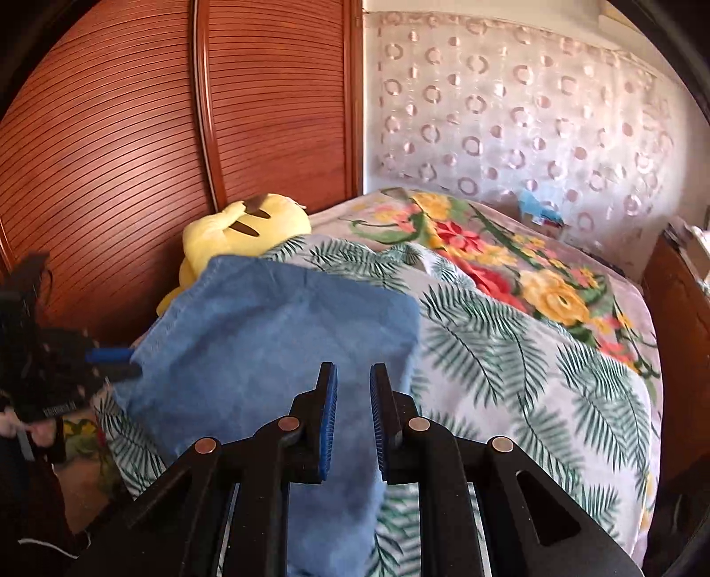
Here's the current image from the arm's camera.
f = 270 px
measured depth of the spot at pixel x=277, y=331: 11 in
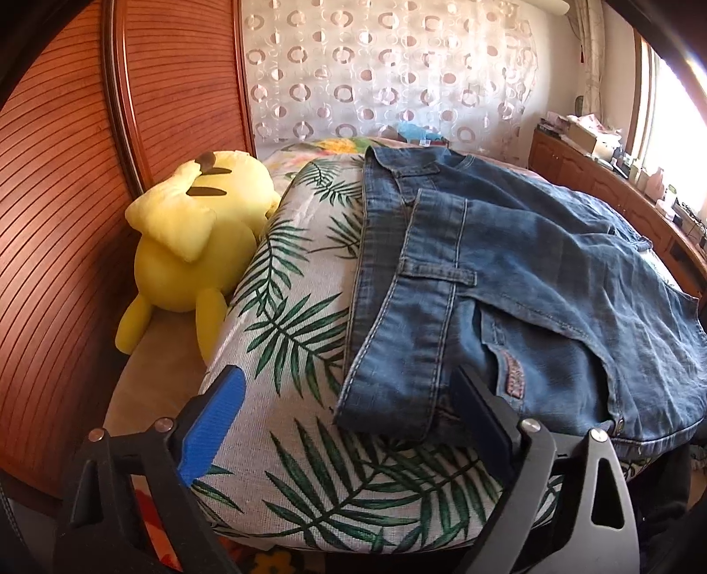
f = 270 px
measured depth of the spot at pixel x=330, y=313: 7 in
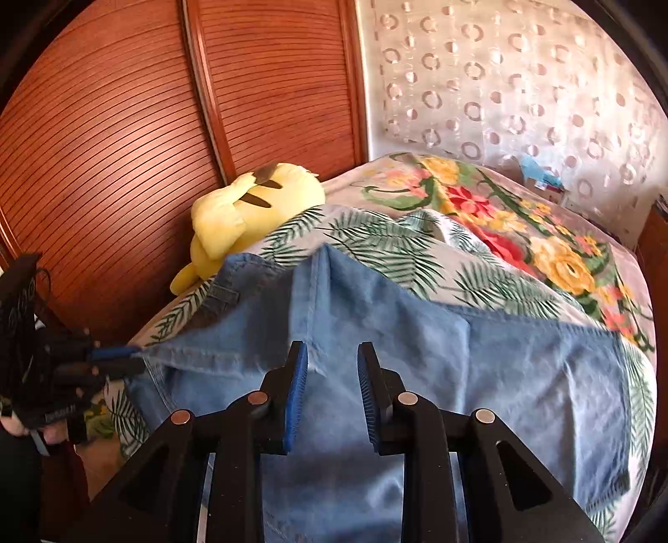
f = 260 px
measured depth of the spot at pixel x=448, y=173: 39 in
